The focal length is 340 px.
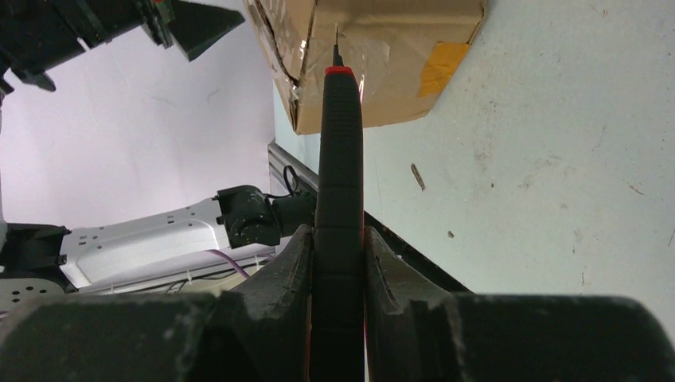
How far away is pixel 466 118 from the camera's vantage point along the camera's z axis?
250 millimetres

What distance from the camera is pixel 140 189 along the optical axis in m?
0.726

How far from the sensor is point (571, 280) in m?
0.196

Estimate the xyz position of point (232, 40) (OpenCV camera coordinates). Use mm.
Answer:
(-223, -314, 707)

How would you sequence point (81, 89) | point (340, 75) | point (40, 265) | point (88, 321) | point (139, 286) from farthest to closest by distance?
point (139, 286)
point (81, 89)
point (40, 265)
point (340, 75)
point (88, 321)

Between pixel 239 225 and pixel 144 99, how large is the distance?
39.3 cm

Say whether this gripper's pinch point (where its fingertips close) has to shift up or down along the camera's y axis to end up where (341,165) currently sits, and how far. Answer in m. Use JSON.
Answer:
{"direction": "up", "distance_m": 0.027}

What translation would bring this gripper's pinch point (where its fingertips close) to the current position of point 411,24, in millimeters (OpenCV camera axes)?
(42, -115, 49)

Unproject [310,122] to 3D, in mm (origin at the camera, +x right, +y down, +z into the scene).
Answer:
(-21, -48, 242)

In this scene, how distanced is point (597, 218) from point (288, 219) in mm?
404

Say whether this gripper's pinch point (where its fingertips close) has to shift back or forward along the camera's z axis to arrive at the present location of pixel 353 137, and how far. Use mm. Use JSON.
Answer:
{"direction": "back", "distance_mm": 19}

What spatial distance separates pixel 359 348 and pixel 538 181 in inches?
6.49

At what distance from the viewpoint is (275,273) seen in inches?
3.64

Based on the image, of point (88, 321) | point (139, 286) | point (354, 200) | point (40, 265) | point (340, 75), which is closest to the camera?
point (88, 321)

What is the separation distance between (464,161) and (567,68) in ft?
0.305

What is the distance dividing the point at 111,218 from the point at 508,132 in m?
0.785

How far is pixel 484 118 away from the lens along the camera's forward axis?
0.775 ft

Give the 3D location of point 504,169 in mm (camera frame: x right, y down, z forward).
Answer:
(109, -15, 227)

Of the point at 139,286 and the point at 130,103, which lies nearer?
the point at 130,103

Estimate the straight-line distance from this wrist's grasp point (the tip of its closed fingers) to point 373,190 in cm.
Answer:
24.5

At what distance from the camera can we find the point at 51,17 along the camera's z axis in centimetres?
27.5

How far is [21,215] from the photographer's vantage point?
0.654m

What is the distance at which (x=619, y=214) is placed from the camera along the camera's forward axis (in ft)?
0.554

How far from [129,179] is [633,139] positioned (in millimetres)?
801

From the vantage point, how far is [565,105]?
0.185 meters

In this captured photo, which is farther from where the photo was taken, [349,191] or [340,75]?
[340,75]
